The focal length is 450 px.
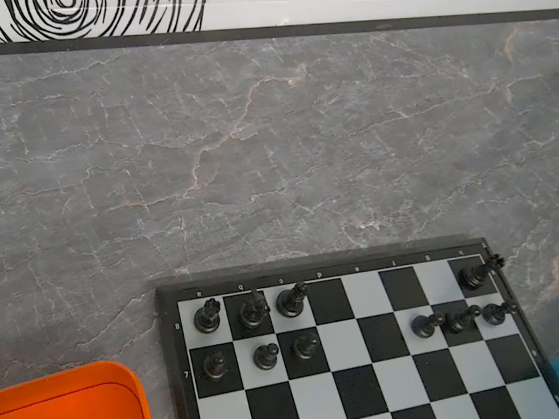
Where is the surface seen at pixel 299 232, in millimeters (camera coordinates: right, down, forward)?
(14, 20, 386)

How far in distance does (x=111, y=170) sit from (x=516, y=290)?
1.160 ft

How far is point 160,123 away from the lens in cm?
40.5

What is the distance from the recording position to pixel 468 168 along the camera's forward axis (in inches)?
19.02

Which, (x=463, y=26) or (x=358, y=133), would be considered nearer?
(x=358, y=133)

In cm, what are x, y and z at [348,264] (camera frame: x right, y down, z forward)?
(5.0, 4.2, 36.3)

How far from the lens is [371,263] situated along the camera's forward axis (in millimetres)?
369

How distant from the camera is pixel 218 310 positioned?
28.5cm

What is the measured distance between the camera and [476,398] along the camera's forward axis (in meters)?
0.34

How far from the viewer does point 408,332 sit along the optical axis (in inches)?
13.69

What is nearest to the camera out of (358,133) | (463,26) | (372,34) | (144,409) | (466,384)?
(144,409)

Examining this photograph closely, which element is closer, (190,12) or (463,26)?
(190,12)

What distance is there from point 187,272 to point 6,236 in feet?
0.46

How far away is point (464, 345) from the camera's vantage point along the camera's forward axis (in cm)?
35.6

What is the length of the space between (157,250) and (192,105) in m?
0.15

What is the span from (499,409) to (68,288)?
0.32 meters

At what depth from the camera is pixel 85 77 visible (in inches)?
16.04

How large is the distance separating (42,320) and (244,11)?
38.6 centimetres

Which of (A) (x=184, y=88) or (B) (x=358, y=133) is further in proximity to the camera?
(B) (x=358, y=133)

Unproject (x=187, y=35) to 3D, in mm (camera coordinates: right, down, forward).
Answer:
(-102, -172, 491)

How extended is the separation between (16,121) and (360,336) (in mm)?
326

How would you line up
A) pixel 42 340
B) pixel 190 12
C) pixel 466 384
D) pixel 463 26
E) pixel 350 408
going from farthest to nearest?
1. pixel 463 26
2. pixel 190 12
3. pixel 466 384
4. pixel 350 408
5. pixel 42 340

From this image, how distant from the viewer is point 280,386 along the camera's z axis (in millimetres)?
295
